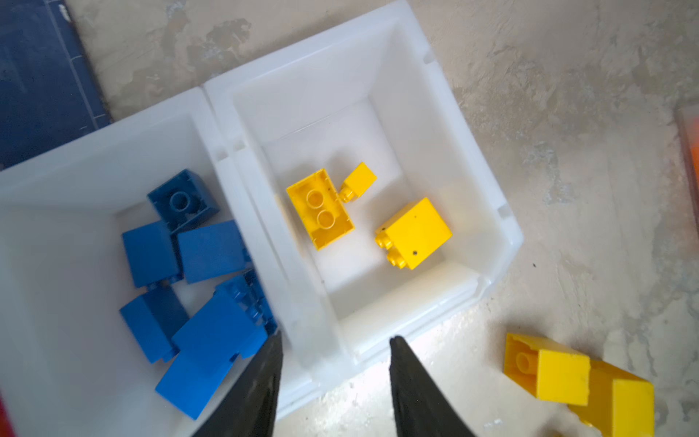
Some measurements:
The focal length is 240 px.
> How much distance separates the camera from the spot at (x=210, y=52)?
20.7 centimeters
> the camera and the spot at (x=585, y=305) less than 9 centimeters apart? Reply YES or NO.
NO
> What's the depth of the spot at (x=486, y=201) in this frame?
13.3 centimeters
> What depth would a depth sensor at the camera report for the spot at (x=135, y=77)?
20.2 centimeters
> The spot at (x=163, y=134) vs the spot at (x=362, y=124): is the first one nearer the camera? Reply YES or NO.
YES
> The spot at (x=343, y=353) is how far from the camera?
12.3 centimeters
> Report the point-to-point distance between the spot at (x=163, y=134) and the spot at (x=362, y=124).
14.0 centimeters
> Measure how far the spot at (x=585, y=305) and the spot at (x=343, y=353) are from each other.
23.2 centimeters
